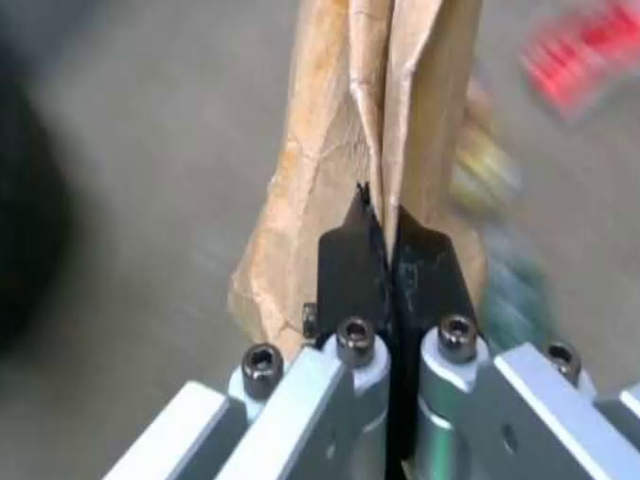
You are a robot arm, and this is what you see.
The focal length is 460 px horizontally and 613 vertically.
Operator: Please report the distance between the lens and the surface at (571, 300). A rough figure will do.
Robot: 0.47 m.
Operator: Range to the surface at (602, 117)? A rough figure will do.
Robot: 0.57 m.
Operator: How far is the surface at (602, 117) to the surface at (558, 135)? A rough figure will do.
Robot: 0.06 m.
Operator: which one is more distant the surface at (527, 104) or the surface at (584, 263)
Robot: The surface at (527, 104).
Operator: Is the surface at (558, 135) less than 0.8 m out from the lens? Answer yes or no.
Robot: Yes.
